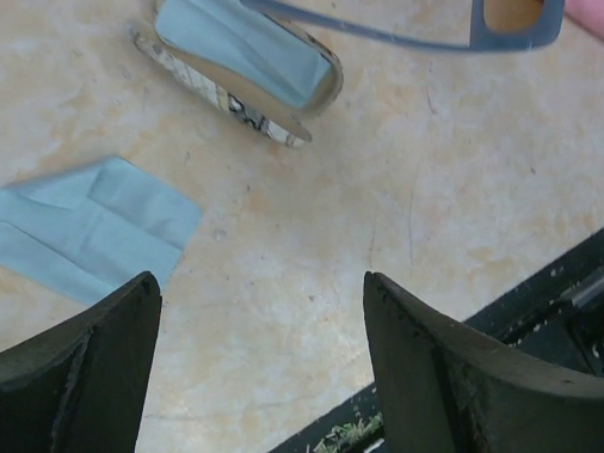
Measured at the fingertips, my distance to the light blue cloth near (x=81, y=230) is 9.0 inches.
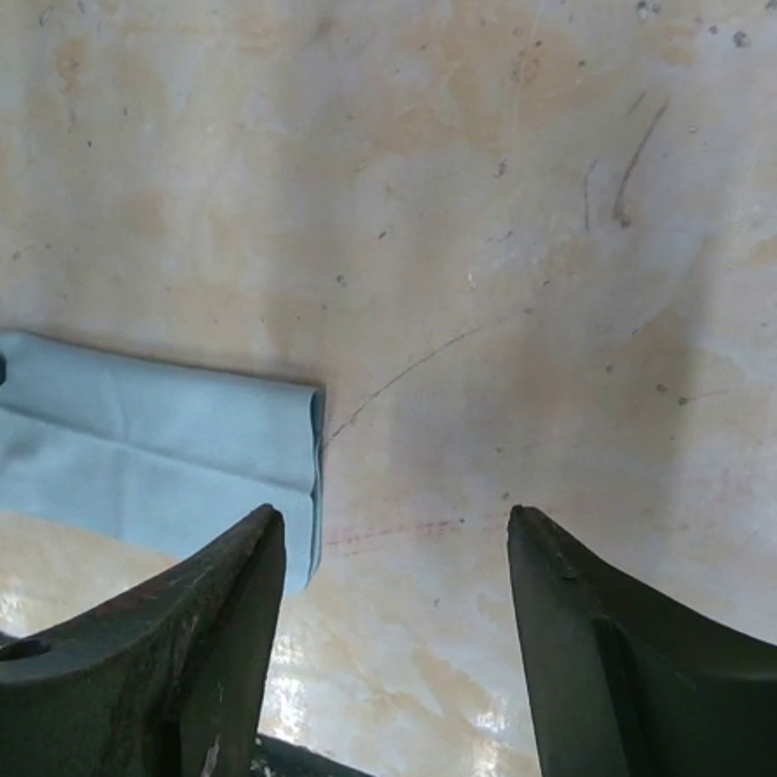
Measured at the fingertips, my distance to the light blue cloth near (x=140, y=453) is 4.4 inches.
